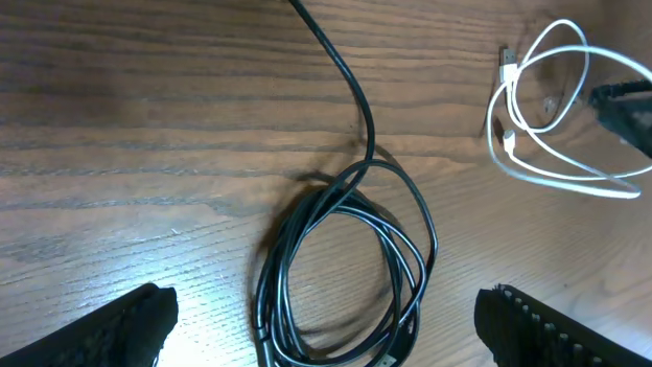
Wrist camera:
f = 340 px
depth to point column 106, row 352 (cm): 7.4
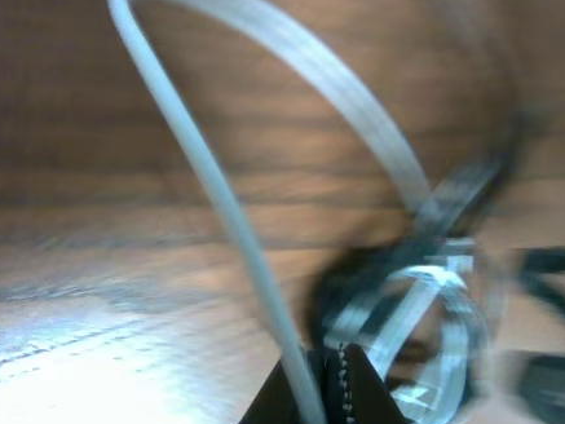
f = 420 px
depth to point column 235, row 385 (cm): 16.7
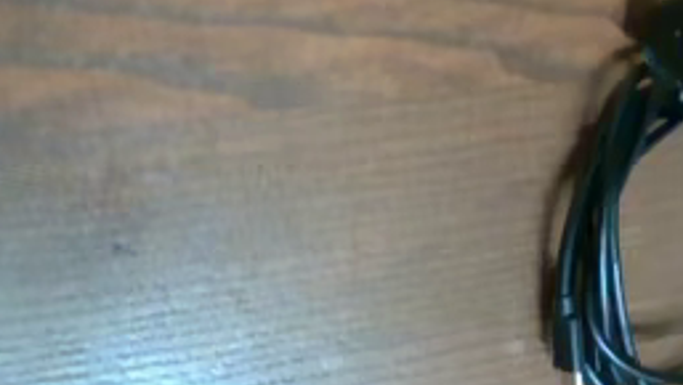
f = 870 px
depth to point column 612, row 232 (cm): 27.0
